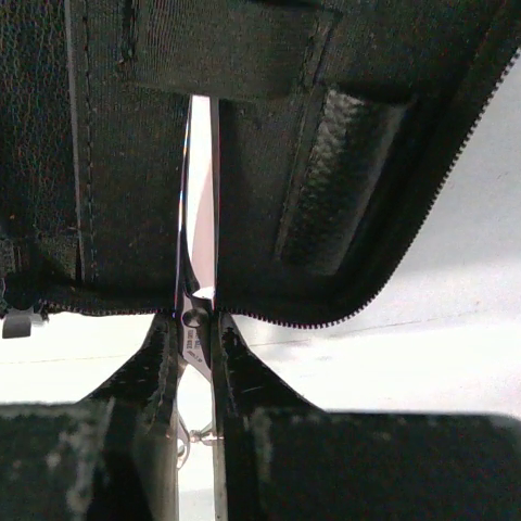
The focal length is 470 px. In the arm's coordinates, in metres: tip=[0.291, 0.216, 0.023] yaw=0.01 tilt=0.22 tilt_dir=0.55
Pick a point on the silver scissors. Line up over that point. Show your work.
Silver scissors: at (197, 259)
Spot straight below the gripper: (196, 311)
Offset right in the picture ≈ -0.001 m
Offset up in the picture ≈ 0.028 m
Picture right, in the arm's axes = (cos(yaw), sin(yaw)) = (cos(0.01), sin(0.01)) = (1.000, 0.010)
Picture up, in the arm's axes = (-sin(yaw), cos(yaw)) = (-0.010, 1.000)
Move = offset right × picture right + offset up × picture up = -0.001 × (1.000, 0.010) + 0.028 × (-0.010, 1.000) = (-0.001, 0.028) m
Target = tip + move = (0.291, 0.216) + (-0.001, 0.028) = (0.290, 0.244) m
Length of the move = √((-0.001)² + 0.028²) = 0.028 m
Lined up before moving (within 0.02 m)? 0.028 ≥ 0.02, so no
